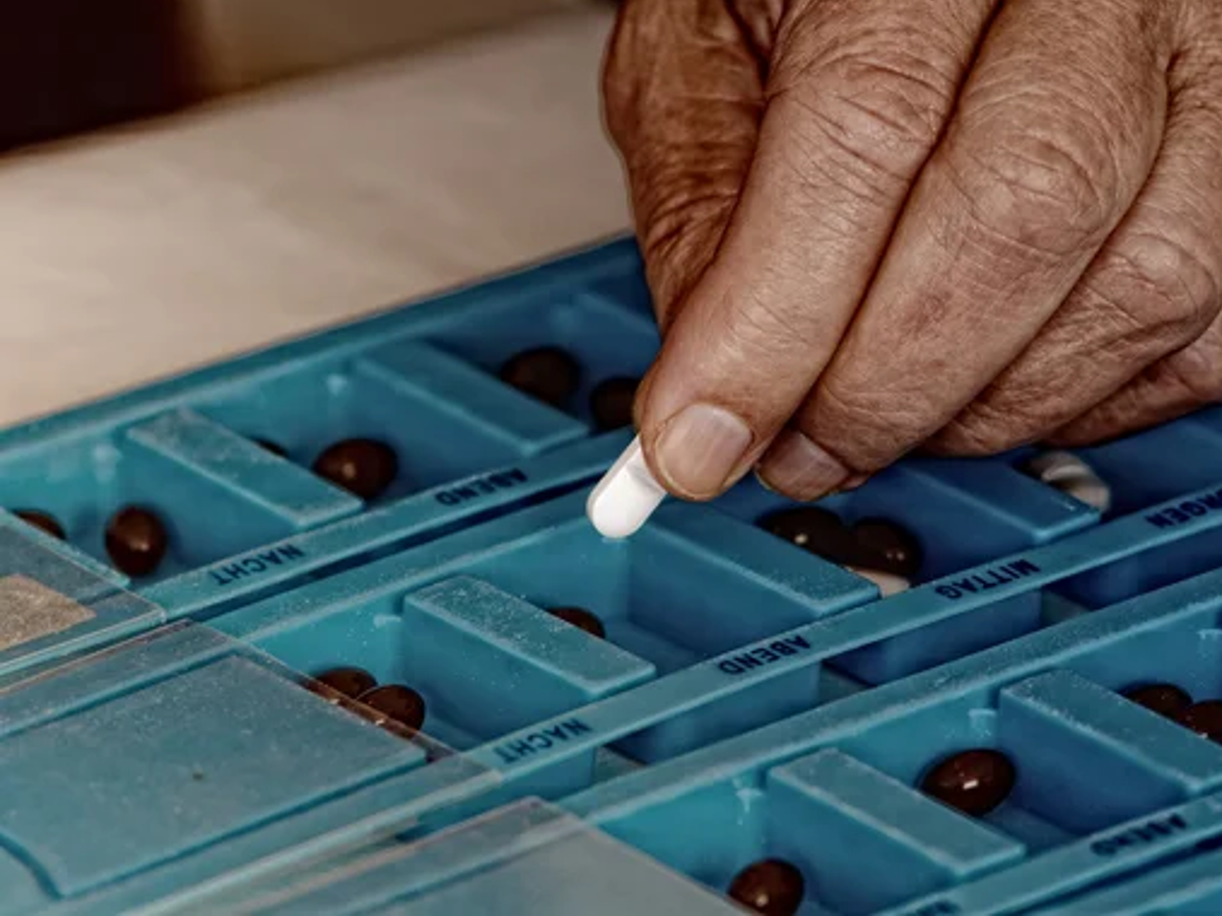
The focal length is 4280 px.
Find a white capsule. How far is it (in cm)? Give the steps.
Position in the image: (625, 495)
Opposite edges: (606, 536), (642, 442)
Size in the image = sqrt((642 - 606)^2 + (536 - 442)^2) = 101 px
True size: about 1.1 cm
Distance = focal length * true size / size in the image = 4280 * 1.1 / 101 = 46.6 cm
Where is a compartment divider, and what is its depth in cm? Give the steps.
Position in the image: (242, 471)
Opposite edges: (131, 427), (350, 514)
Size in the image = sqrt((350 - 131)^2 + (514 - 427)^2) = 236 px
True size: about 2.7 cm
Distance = focal length * true size / size in the image = 4280 * 2.7 / 236 = 49.0 cm
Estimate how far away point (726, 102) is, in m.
0.507
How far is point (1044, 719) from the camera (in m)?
0.439
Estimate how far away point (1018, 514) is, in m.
0.480
